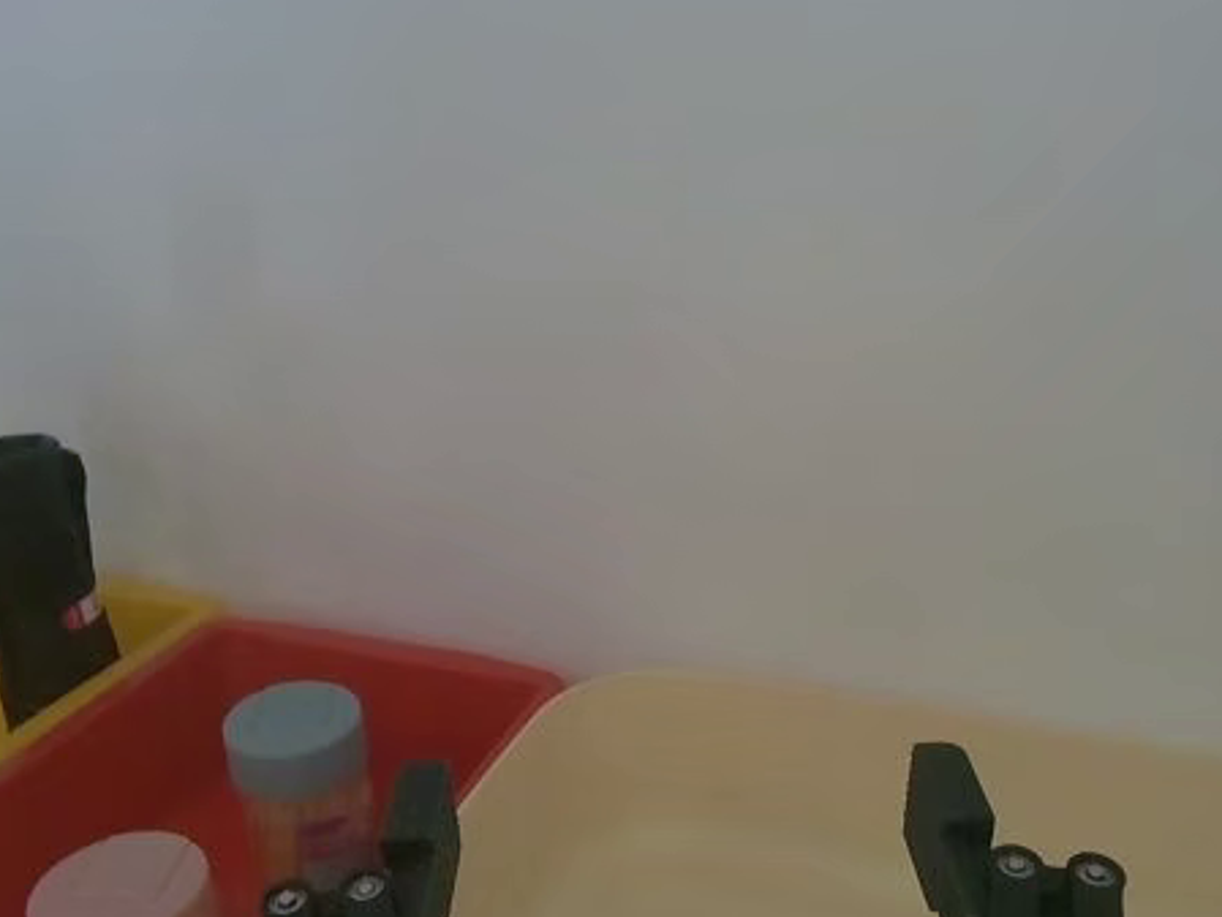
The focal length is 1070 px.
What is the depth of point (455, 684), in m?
0.454
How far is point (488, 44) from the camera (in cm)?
37.2
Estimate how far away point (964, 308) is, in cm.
35.2
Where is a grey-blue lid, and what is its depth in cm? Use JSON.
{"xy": [292, 736], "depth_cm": 38.1}
